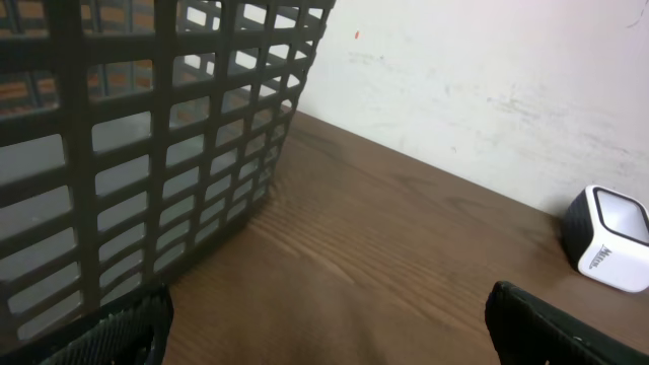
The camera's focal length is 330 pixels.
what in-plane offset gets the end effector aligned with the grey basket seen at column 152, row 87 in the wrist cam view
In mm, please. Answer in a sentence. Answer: Slide 73 mm to the left and 48 mm up.
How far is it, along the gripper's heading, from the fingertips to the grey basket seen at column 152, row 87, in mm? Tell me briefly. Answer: Looks like 71 mm.
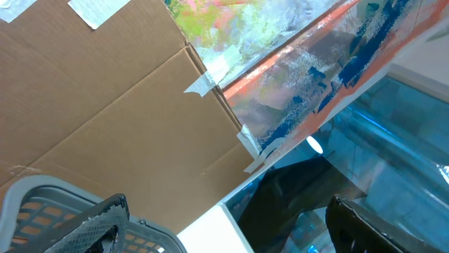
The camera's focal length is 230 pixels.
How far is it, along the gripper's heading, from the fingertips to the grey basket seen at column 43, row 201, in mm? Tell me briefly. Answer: Looks like 198 mm.
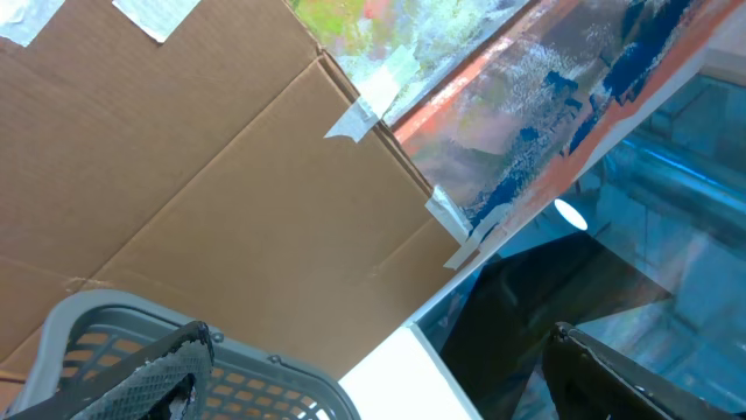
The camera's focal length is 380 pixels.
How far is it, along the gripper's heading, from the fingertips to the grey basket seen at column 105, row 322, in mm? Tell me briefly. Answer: Looks like 204 mm.
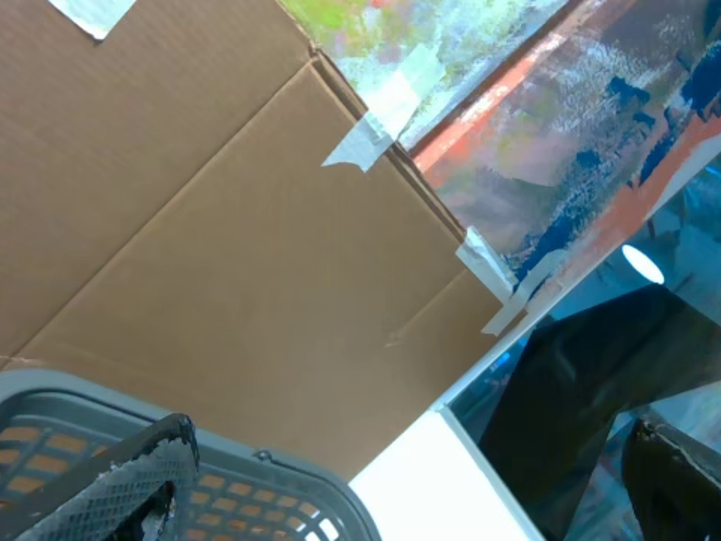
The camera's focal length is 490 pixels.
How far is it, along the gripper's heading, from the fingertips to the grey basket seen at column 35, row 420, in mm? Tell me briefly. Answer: Looks like 198 mm.
